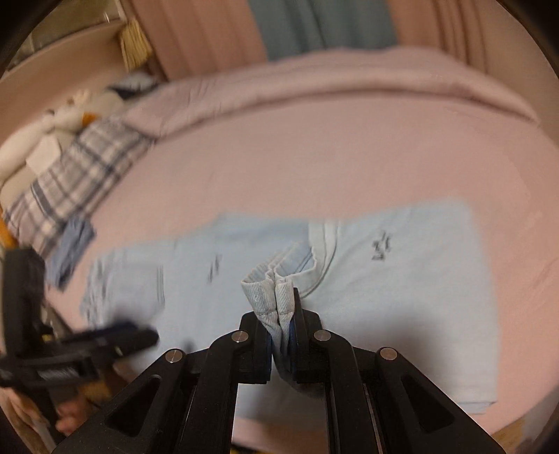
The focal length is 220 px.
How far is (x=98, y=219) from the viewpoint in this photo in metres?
0.512

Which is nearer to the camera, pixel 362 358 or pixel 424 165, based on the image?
pixel 362 358

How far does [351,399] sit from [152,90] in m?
1.562

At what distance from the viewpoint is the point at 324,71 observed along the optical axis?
1.983 ft

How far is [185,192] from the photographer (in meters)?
0.394

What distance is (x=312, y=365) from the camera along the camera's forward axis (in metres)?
0.068

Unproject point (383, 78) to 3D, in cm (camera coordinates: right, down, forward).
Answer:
(28.7, -44.5, 41.9)

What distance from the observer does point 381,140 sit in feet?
1.050

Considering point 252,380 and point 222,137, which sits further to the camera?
point 222,137

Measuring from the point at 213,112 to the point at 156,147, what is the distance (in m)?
0.329

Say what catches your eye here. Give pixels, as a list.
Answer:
- plush toy [52,121]
- plaid pillow [69,175]
- bunched leg hem [272,296]

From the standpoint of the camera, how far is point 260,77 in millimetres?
757

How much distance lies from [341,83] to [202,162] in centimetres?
43.6

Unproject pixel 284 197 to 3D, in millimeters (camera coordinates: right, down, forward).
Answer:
(7, -58, 287)

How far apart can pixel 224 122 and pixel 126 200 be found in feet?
1.341

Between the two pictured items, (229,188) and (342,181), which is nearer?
(342,181)

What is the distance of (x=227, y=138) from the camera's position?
0.518 m

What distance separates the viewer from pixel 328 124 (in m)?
0.408
